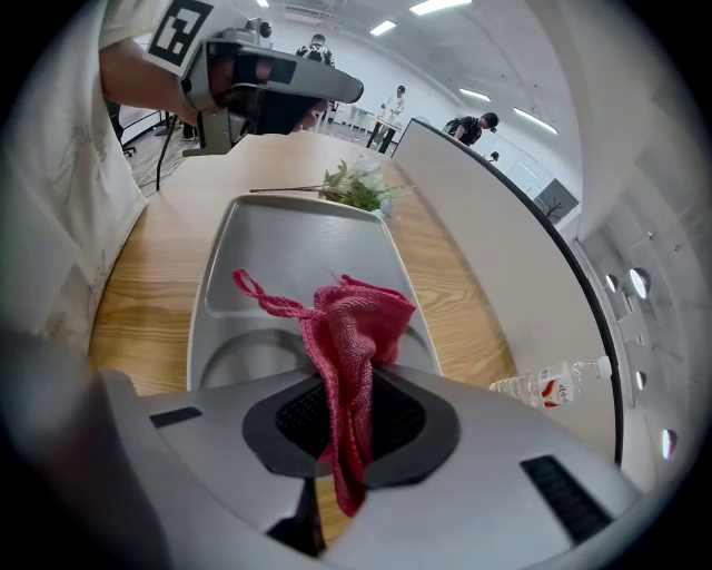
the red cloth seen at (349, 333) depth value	0.095 m.
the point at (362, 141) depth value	3.319 m.
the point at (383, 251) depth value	0.206 m.
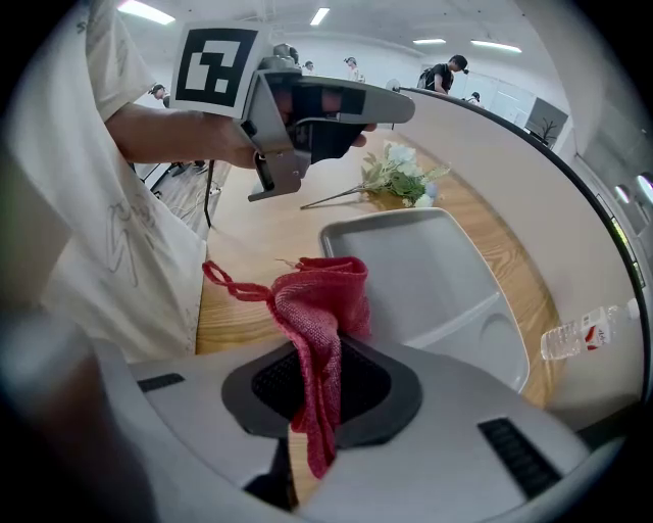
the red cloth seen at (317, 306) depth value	0.097 m.
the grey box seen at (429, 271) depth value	0.150 m.
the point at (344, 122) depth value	0.099 m.
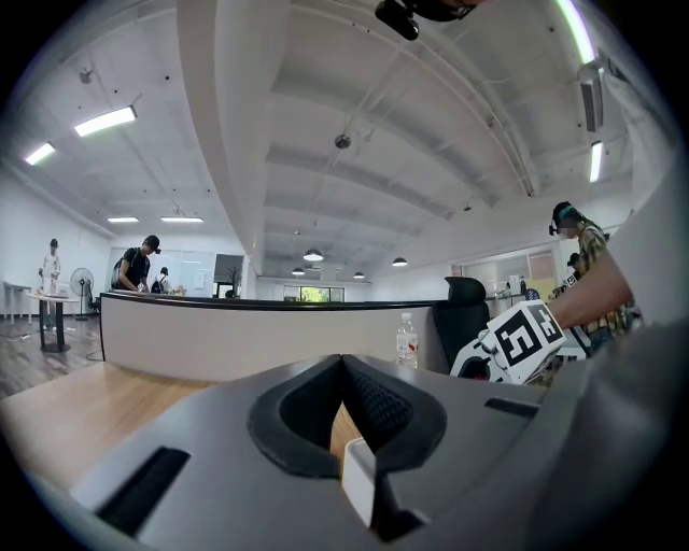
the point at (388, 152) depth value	2.435 m.
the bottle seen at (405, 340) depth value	0.464 m.
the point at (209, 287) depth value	3.601 m.
